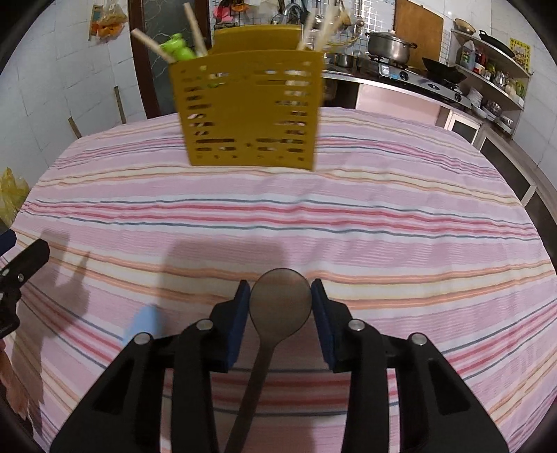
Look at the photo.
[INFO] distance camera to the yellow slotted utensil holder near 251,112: 0.19 m
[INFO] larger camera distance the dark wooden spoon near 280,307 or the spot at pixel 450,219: the spot at pixel 450,219
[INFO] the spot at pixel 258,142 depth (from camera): 0.22 m
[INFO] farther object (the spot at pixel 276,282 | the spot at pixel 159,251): the spot at pixel 159,251
